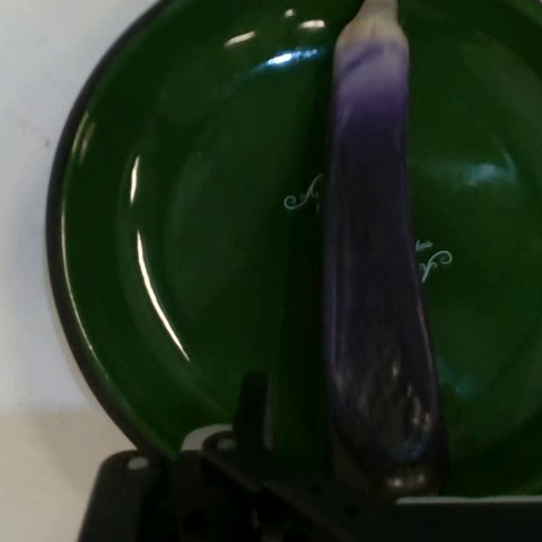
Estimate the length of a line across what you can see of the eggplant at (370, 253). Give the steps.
Real size ≈ 17.3 cm
Opposite edges: (348, 24), (394, 493)
Size in the image = √((394 - 348)² + (493 - 24)²) = 471 px
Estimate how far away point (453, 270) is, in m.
0.271
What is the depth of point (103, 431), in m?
0.252
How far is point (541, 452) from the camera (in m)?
0.236
